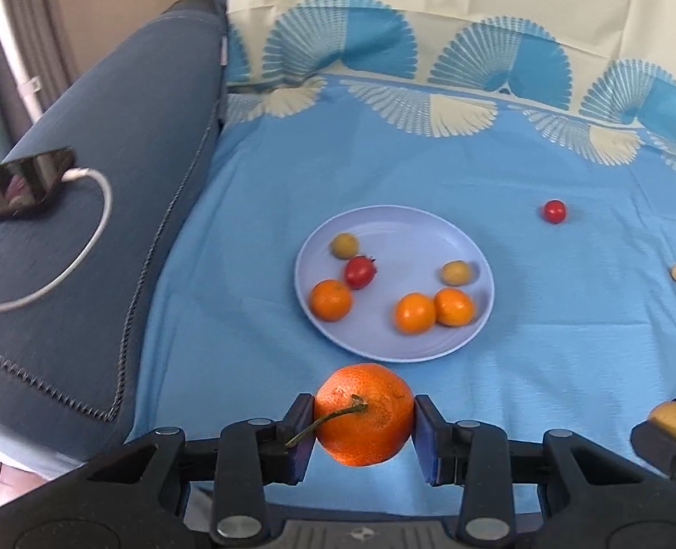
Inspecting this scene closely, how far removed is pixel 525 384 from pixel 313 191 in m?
0.329

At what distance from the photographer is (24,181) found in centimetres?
27.9

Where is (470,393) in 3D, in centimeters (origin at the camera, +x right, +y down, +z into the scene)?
(11.7, 10.5, 35.0)

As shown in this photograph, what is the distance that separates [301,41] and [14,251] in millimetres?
532

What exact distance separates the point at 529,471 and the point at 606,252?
1.593ft

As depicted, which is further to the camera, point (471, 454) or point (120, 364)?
point (120, 364)

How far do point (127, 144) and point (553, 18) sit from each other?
0.685 meters

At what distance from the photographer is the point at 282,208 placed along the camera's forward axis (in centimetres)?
49.0

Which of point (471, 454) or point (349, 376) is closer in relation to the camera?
point (471, 454)

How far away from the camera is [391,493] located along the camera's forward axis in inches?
11.53

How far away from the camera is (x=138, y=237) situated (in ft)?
1.256

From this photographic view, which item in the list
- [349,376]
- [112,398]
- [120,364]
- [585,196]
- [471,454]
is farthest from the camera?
[585,196]

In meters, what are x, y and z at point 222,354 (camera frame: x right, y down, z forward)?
(-0.105, 0.070, 0.365)

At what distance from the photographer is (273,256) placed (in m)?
0.442

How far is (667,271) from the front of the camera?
0.443 meters

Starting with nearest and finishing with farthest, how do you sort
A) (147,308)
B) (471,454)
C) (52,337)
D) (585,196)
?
1. (471,454)
2. (52,337)
3. (147,308)
4. (585,196)

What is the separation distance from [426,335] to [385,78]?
476 mm

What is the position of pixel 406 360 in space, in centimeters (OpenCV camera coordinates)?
(5.7, 7.2, 34.5)

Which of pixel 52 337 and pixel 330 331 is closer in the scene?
pixel 52 337

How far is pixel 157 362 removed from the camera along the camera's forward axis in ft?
1.141

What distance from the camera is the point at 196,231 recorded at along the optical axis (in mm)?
444

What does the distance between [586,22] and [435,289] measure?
1.957 ft

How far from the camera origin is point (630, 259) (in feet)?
1.495
